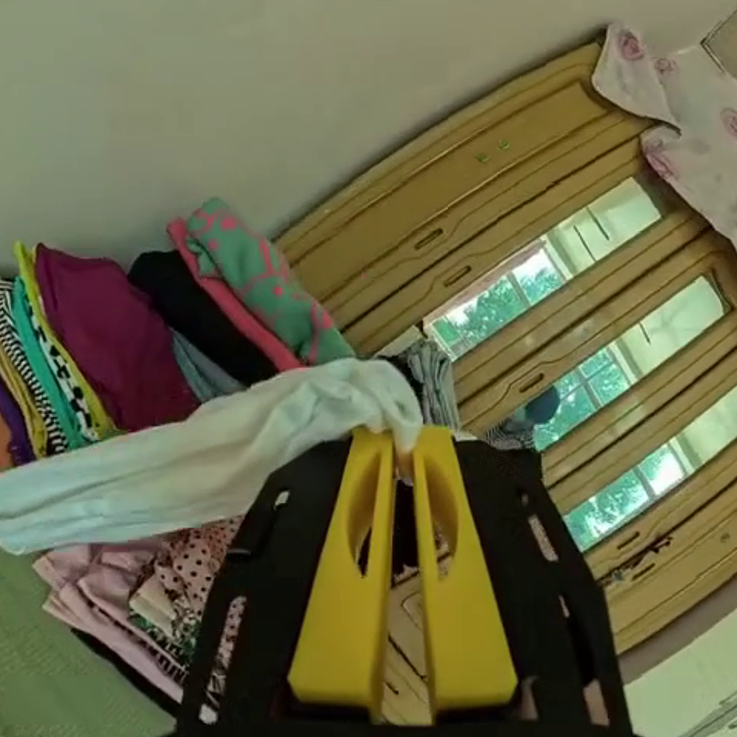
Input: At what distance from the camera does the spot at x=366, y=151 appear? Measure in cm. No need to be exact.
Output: Around 126 cm.
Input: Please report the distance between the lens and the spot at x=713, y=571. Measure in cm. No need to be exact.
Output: Around 114 cm.
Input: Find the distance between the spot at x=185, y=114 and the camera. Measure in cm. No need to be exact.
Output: Around 75 cm.
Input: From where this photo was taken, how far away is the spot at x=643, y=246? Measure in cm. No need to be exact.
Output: Around 117 cm.
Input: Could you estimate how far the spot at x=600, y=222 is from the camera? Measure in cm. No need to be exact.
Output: Around 119 cm.
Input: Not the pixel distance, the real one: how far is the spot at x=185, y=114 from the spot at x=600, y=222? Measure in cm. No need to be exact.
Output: Around 115 cm.
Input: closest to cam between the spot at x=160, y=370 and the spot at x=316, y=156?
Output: The spot at x=160, y=370.
